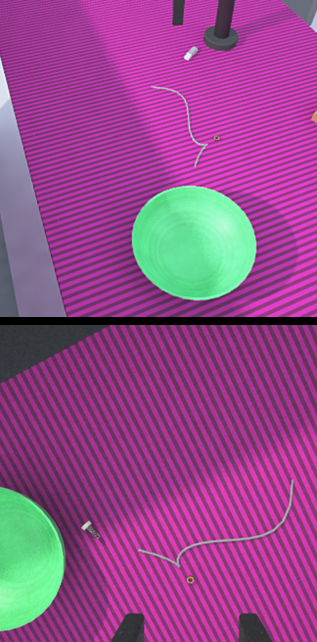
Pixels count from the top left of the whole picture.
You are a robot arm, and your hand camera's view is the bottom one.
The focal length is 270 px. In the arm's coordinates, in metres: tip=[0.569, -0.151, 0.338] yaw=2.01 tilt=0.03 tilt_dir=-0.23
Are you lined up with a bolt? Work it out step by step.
Bolt: pixel (90, 529)
Spot straight below the gripper: (195, 513)
Gap right in the picture ≈ -0.153 m
Gap up in the picture ≈ -0.022 m
Picture right, in the arm's axes = (cos(yaw), sin(yaw)) = (cos(2.01), sin(2.01)) = (-0.425, 0.905)
Picture up, in the arm's axes = (-sin(yaw), cos(yaw)) = (-0.905, -0.425)
Move = gap right × picture right + gap up × picture up = -0.153 × (-0.425, 0.905) + (-0.022) × (-0.905, -0.425) = (0.085, -0.129) m
Target = tip + move = (0.569, -0.151) + (0.085, -0.129) = (0.654, -0.280) m
Length of the move = √(0.085² + (-0.129)²) = 0.154 m
Lined up (within 0.02 m)? 0.154 ≥ 0.02, so no
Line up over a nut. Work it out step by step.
Nut: pixel (190, 581)
Spot straight below the gripper: (195, 513)
Gap right in the picture ≈ -0.006 m
Gap up in the picture ≈ -0.102 m
Picture right, in the arm's axes = (cos(yaw), sin(yaw)) = (cos(2.01), sin(2.01)) = (-0.425, 0.905)
Picture up, in the arm's axes = (-sin(yaw), cos(yaw)) = (-0.905, -0.425)
Move = gap right × picture right + gap up × picture up = -0.006 × (-0.425, 0.905) + (-0.102) × (-0.905, -0.425) = (0.095, 0.038) m
Target = tip + move = (0.569, -0.151) + (0.095, 0.038) = (0.664, -0.113) m
Length of the move = √(0.095² + 0.038²) = 0.102 m
Lined up already (within 0.02 m)? 0.102 ≥ 0.02, so no
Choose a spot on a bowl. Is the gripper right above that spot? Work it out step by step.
Bowl: pixel (16, 559)
Spot straight below the gripper: (195, 513)
Gap right in the picture ≈ -0.267 m
Gap up in the picture ≈ -0.070 m
Picture right, in the arm's axes = (cos(yaw), sin(yaw)) = (cos(2.01), sin(2.01)) = (-0.425, 0.905)
Picture up, in the arm's axes = (-sin(yaw), cos(yaw)) = (-0.905, -0.425)
Move = gap right × picture right + gap up × picture up = -0.267 × (-0.425, 0.905) + (-0.070) × (-0.905, -0.425) = (0.177, -0.212) m
Target = tip + move = (0.569, -0.151) + (0.177, -0.212) = (0.746, -0.363) m
Length of the move = √(0.177² + (-0.212)²) = 0.276 m
Lined up (within 0.02 m)? 0.276 ≥ 0.02, so no
